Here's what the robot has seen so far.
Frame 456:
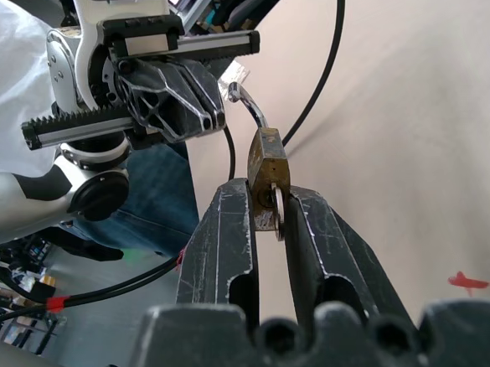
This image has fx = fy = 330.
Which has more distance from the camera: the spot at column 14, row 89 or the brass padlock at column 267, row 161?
The spot at column 14, row 89 sits farther back.
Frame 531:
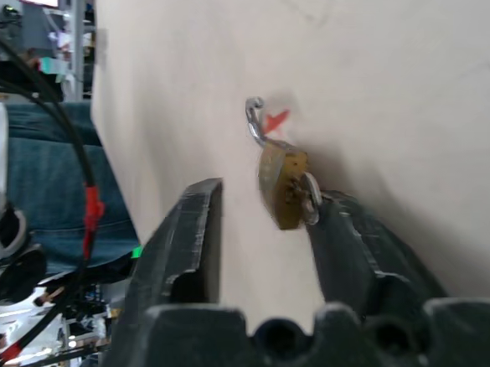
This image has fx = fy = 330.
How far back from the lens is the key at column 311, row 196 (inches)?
The depth is 3.8 inches.
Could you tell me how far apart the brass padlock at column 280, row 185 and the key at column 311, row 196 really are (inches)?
0.4 inches
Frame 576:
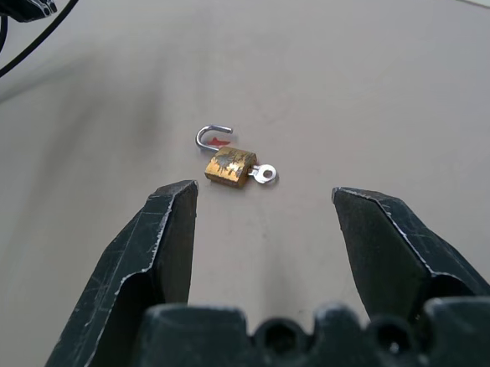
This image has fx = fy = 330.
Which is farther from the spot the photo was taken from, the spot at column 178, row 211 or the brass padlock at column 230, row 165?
The brass padlock at column 230, row 165.
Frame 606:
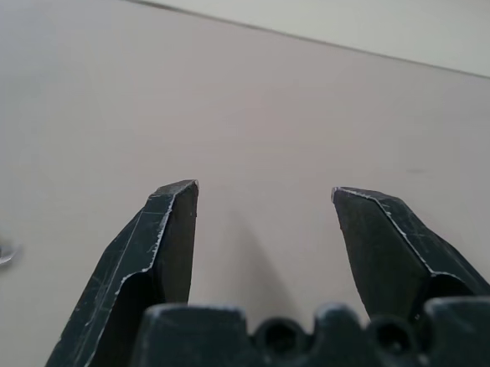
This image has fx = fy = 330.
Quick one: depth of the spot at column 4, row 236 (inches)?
Close to 5.9 inches.
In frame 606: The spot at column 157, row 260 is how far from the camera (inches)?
Looks like 2.4 inches.
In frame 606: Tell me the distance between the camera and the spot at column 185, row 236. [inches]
The spot at column 185, row 236 sits about 3.1 inches away.
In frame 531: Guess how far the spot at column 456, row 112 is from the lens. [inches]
It's about 2.7 inches away.
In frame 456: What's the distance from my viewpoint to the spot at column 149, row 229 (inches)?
The camera is 25.8 inches from the spot at column 149, row 229.
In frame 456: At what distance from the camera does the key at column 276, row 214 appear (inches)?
The key at column 276, row 214 sits about 3.7 inches away.
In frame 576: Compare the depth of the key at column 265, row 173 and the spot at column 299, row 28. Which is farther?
The spot at column 299, row 28 lies farther out.
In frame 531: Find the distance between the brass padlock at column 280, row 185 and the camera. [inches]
4.0 inches or so.
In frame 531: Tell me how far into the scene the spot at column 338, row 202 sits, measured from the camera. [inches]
Estimated at 3.4 inches.
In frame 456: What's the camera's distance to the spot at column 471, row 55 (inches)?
The camera is 8.2 inches from the spot at column 471, row 55.
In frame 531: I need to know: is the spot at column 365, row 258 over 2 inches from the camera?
yep
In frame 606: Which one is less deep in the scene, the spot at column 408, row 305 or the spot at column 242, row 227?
Closer: the spot at column 408, row 305
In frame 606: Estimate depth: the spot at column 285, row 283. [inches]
Approximately 4.9 inches.
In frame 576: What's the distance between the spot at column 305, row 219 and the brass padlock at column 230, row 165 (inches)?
Looks like 2.2 inches.
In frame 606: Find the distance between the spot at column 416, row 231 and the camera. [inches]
The spot at column 416, row 231 sits about 2.7 inches away.
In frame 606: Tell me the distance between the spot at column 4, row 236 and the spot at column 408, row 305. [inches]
~6.6 inches
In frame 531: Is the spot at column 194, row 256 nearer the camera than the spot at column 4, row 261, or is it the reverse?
The closer one is the spot at column 194, row 256.
